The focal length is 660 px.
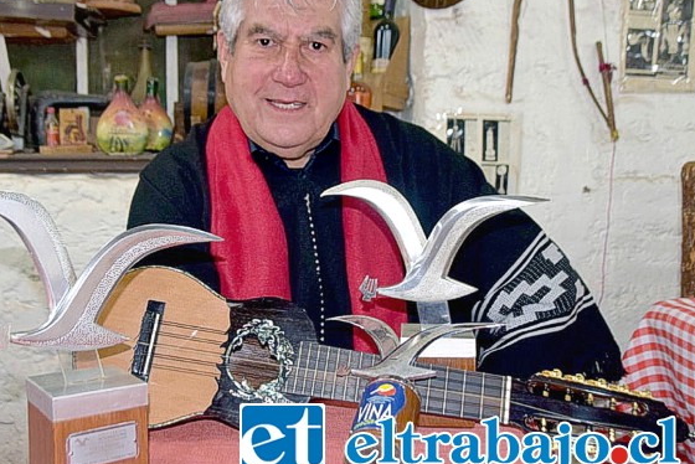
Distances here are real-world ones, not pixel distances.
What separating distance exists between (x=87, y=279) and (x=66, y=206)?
1.06 m

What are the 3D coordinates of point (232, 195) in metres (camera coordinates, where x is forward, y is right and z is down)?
(1.22, -0.22, -0.07)

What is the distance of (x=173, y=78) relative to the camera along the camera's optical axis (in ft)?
7.14

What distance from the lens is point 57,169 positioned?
1.81 m

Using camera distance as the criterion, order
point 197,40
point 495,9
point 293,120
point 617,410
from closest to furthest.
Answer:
point 617,410 → point 293,120 → point 495,9 → point 197,40

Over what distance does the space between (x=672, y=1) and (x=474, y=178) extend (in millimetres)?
1040

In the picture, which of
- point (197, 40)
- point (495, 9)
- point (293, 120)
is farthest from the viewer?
point (197, 40)

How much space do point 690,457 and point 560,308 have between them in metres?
0.36

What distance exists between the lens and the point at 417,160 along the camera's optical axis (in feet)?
4.35

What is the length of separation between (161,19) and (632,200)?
5.03ft

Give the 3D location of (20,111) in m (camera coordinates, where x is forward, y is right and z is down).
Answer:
(1.95, -1.00, -0.37)

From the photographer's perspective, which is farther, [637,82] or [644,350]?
[637,82]

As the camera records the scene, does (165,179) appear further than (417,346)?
Yes

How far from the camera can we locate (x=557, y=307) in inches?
43.6

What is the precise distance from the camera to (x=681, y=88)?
1.94m

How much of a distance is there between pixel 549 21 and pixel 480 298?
1.04 meters

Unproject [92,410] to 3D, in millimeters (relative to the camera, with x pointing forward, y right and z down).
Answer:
(755, -296, 206)

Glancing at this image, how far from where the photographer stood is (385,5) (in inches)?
78.6

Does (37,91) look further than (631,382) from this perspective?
Yes

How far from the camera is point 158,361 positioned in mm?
897

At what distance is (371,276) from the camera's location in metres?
1.20

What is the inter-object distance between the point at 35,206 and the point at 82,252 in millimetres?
1040

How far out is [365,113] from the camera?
1.42m
